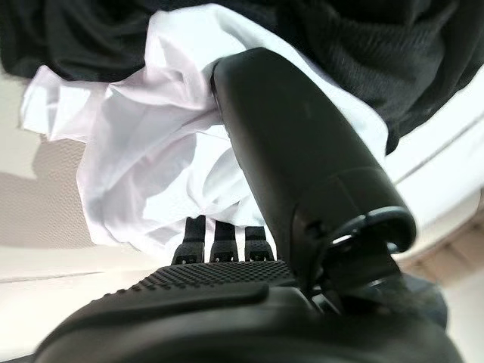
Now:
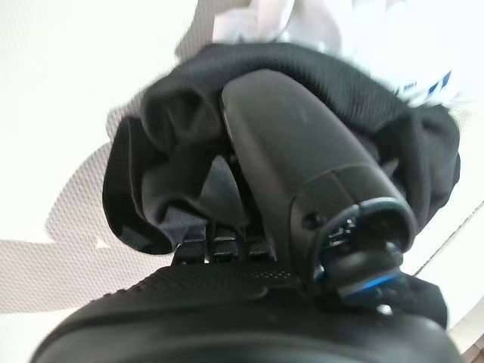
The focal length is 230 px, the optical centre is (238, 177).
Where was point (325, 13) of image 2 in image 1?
out of view
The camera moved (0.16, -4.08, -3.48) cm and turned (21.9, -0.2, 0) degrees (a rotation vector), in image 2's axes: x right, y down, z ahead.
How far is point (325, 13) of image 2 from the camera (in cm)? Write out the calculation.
Same point in image 1: out of view, so can't triangulate
Depth ≈ 12.1 cm
